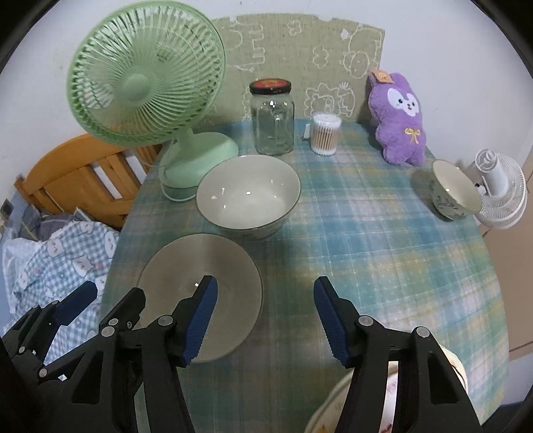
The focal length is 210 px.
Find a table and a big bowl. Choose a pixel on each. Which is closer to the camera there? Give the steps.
Table: pixel (366, 266), depth ≈ 24.4 cm
Big bowl: pixel (248, 197), depth ≈ 28.5 cm
Comparison: 24.4 < 28.5
Answer: table
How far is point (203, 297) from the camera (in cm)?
9.3
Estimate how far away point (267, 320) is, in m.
0.217
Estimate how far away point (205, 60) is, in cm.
17.2
